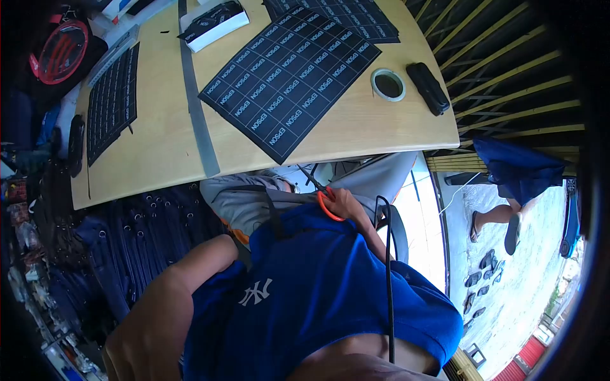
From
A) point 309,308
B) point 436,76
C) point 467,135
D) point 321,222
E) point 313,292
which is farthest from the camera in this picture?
point 467,135

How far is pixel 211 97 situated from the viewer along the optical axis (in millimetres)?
302

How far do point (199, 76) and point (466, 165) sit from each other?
108.6 cm

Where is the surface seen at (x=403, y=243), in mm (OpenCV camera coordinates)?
(315, 146, 481)

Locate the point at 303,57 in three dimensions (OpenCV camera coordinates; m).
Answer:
(0.018, -0.236, 0.283)

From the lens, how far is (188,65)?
0.30m

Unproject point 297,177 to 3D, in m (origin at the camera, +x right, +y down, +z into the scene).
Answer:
(0.018, -0.075, 1.024)

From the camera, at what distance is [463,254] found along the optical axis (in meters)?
1.02

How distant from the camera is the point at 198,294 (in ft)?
0.69

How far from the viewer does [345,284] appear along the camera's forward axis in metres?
0.21

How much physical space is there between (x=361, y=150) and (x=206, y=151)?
10.25 inches

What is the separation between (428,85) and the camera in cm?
24.9

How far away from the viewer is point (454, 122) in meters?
0.27

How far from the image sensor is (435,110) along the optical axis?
0.26 m

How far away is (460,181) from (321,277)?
1.25 metres

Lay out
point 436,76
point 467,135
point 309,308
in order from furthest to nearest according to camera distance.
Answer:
point 467,135 > point 436,76 > point 309,308

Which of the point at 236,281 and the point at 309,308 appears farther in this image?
the point at 236,281

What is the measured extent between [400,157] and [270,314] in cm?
54.6

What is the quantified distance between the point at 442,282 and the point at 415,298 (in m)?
1.41

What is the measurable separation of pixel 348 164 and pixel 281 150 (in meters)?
0.79

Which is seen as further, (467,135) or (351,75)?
(467,135)

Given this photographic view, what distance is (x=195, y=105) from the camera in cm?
30.3
